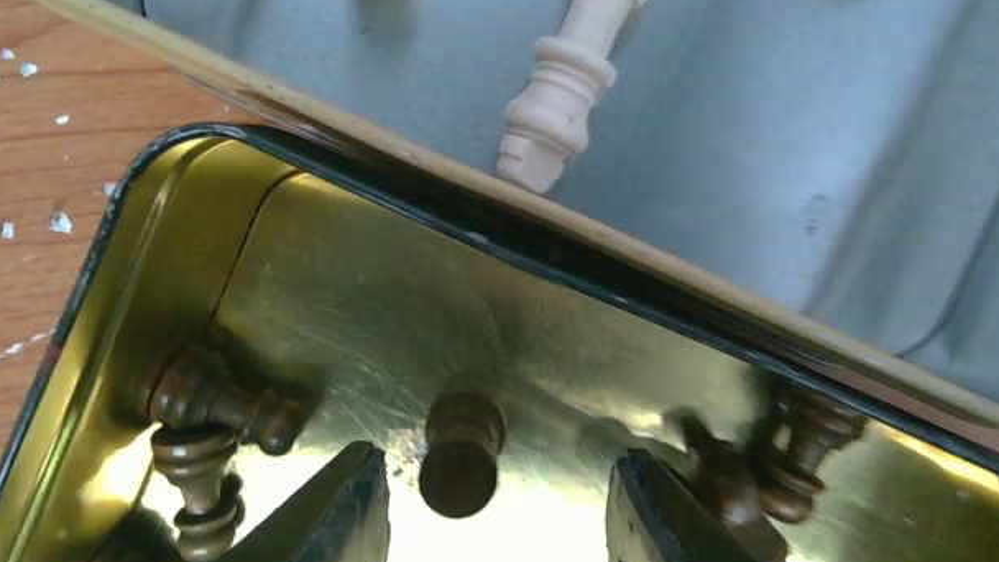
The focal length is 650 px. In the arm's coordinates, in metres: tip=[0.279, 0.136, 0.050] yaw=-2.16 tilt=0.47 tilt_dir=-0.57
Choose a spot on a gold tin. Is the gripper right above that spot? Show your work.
Gold tin: pixel (355, 286)
Where the gripper would land: (507, 434)
Offset right in the picture ≈ -0.032 m
Offset up in the picture ≈ 0.026 m
Picture right, in the arm's axes = (cos(yaw), sin(yaw)) = (cos(-2.16), sin(-2.16)) = (-0.556, -0.831)
Picture up, in the arm's axes = (-sin(yaw), cos(yaw)) = (0.831, -0.556)
Move = offset right × picture right + offset up × picture up = -0.032 × (-0.556, -0.831) + 0.026 × (0.831, -0.556) = (0.039, 0.012) m
New position = tip + move = (0.279, 0.136) + (0.039, 0.012) = (0.318, 0.148) m
Distance to move = √(0.039² + 0.012²) = 0.041 m
Lined up (within 0.02 m)? 0.041 ≥ 0.02, so no
